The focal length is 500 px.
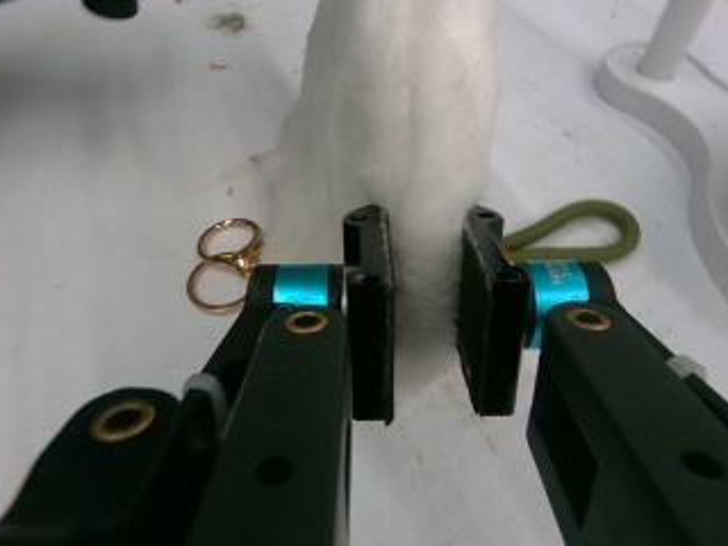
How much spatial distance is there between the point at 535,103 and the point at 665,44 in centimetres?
7.0

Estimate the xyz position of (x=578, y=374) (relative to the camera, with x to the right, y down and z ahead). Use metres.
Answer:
(0.029, 0.013, 0.065)

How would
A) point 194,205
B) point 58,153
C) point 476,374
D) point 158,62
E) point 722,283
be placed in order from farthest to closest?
point 158,62 > point 58,153 > point 194,205 > point 722,283 > point 476,374

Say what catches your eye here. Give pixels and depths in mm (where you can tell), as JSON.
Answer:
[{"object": "gold rings", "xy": [221, 262]}, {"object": "fur", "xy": [399, 103], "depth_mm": 104}]

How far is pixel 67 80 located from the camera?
11.48 inches

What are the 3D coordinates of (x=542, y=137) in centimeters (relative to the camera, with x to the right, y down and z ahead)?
(9.3, -7.1, 25.5)

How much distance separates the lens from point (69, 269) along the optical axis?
207 millimetres

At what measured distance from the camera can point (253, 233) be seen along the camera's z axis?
0.218 m

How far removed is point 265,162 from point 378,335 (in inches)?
7.10

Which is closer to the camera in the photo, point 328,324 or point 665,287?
point 328,324

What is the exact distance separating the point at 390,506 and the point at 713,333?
5.43 inches

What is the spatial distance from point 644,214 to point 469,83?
15.8cm

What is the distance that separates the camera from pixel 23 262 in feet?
0.689

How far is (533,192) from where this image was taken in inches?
9.09

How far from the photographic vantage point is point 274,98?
0.914 ft

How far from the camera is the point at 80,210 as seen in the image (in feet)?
0.747

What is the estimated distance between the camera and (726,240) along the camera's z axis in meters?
0.193

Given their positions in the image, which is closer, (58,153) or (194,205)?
(194,205)
